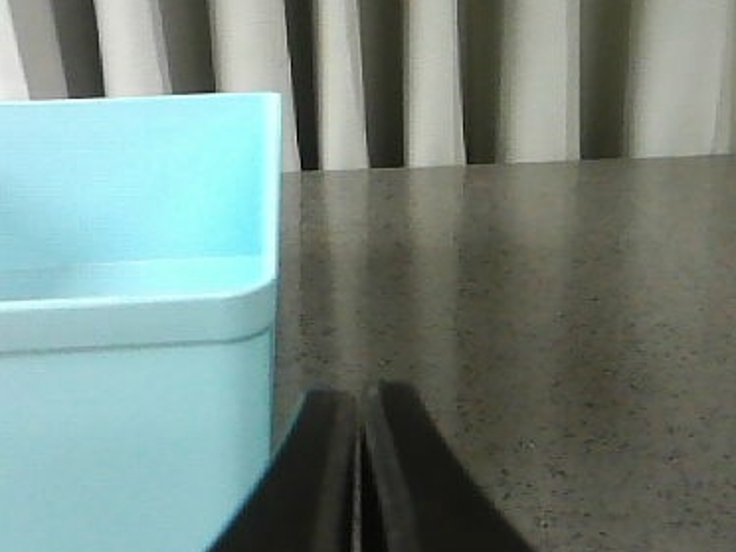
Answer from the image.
**What depth does the camera see the blue box at column 12, row 368 at (millimeters)? Leave out the unit.**
272

**What depth does the camera see the spot at pixel column 252, row 28 at (millimeters)? Leave out the unit.**
736

**What depth does the camera see the spot at pixel column 386, row 392 at (millimeters)? Leave out the unit.**
113

